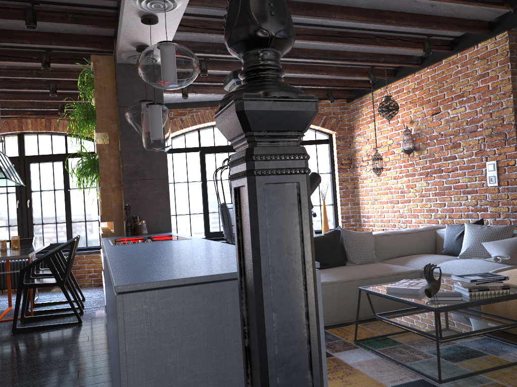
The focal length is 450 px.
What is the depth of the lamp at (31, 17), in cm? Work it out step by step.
Edge pixels: (31, 3), (32, 29)
Physical size ≈ 20.4 cm
Apparent size = √((32 - 31)² + (29 - 3)²) = 26 px
Depth = focal length × physical size / apparent size = 450 × 20.4 / 26 = 353.1 cm
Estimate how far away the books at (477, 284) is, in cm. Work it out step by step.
Edge pixels: (458, 284), (504, 284)
Physical size ≈ 28.7 cm
Apparent size = 504 - 458 = 46 px
Depth = focal length × physical size / apparent size = 450 × 28.7 / 46 = 280.8 cm
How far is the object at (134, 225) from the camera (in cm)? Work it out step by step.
Edge pixels: (134, 215), (134, 235)
Physical size ≈ 18.2 cm
Apparent size = 235 - 215 = 20 px
Depth = focal length × physical size / apparent size = 450 × 18.2 / 20 = 409.5 cm
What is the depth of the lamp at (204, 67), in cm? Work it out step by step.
Edge pixels: (202, 58), (204, 76)
Physical size ≈ 20.1 cm
Apparent size = √((204 - 202)² + (76 - 58)²) = 18 px
Depth = focal length × physical size / apparent size = 450 × 20.1 / 18 = 502.5 cm
